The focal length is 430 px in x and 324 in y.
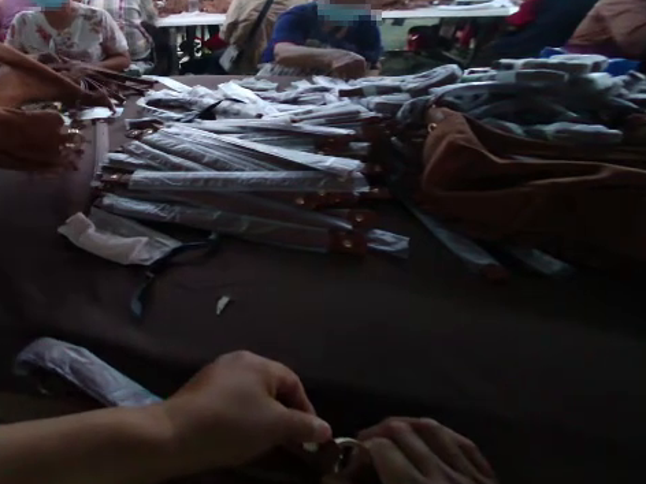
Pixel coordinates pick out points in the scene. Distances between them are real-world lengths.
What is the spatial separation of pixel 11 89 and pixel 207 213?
38.2 centimetres

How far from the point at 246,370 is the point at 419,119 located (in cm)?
59.7

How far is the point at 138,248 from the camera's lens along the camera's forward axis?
1.617ft

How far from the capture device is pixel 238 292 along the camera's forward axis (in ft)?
1.540

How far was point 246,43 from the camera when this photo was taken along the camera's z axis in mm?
2070

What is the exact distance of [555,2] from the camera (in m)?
2.251

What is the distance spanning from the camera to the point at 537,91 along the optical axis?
0.815m

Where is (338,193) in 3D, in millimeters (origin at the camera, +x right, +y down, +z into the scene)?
(20, -82, 596)

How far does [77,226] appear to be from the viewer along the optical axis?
50.3 cm

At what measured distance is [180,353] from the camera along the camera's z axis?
40.5 cm

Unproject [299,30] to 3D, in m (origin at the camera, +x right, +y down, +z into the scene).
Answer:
(-0.038, -0.963, 1.410)

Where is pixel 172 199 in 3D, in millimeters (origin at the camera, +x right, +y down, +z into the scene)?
(-190, -66, 553)

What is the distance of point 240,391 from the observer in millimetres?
304

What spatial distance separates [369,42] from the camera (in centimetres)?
155.6
